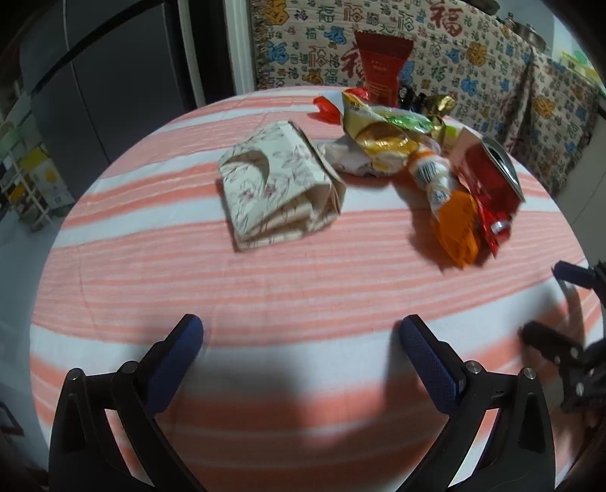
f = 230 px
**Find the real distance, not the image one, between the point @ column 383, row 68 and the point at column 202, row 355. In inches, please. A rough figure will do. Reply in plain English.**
I'd say 9 inches.

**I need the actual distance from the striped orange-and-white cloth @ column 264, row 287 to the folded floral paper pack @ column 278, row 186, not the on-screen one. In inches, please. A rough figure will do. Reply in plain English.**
That's roughly 2 inches.

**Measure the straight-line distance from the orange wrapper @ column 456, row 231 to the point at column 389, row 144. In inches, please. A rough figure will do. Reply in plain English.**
It comes to 3 inches.

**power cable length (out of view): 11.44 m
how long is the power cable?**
The power cable is 11.44 m long.

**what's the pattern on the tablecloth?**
stripes

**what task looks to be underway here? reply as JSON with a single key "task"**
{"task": "picking up or clearing trash from a table"}

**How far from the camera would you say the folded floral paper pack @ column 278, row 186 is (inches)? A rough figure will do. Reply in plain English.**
Close to 5 inches.

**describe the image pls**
A gripper is over a round table with a striped cloth, facing a folded floral paper item and a pile of crumpled wrappers with a red can.

